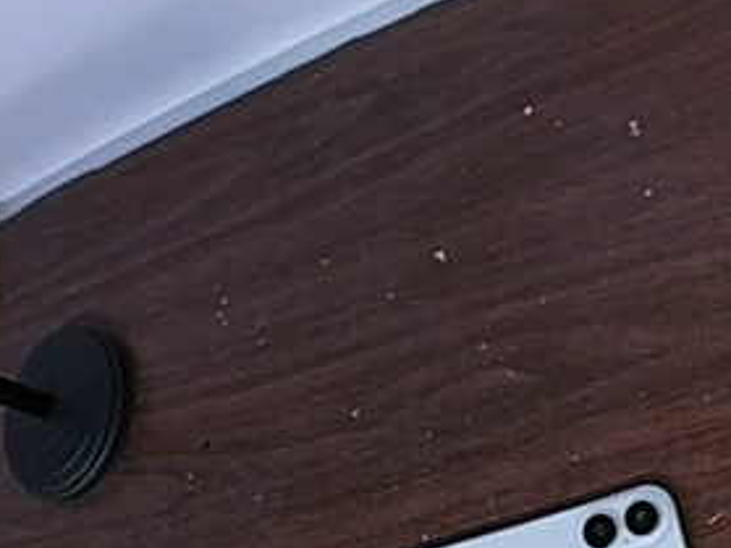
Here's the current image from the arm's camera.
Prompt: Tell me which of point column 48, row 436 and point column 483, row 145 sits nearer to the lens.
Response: point column 483, row 145

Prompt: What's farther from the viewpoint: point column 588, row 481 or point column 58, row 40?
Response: point column 58, row 40

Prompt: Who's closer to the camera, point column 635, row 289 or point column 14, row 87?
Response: point column 635, row 289

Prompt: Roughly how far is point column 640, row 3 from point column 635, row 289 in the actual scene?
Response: approximately 157mm

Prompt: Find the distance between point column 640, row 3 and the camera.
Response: approximately 427mm

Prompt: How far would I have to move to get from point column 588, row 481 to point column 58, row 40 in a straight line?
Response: approximately 427mm

